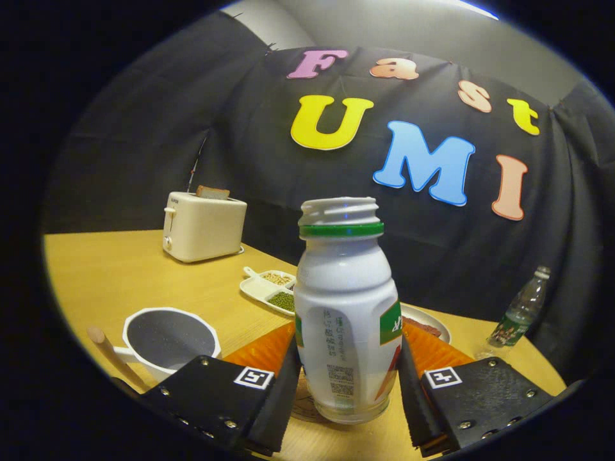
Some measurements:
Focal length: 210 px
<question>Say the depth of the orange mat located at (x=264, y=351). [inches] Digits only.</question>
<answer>3.8</answer>
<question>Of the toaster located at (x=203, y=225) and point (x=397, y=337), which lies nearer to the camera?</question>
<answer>point (x=397, y=337)</answer>
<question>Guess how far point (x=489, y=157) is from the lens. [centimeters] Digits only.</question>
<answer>50.2</answer>
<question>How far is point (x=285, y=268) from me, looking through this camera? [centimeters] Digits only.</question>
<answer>57.5</answer>
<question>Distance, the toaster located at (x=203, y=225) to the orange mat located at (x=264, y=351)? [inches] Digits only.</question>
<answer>18.4</answer>
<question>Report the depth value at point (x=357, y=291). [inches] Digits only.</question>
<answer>3.4</answer>
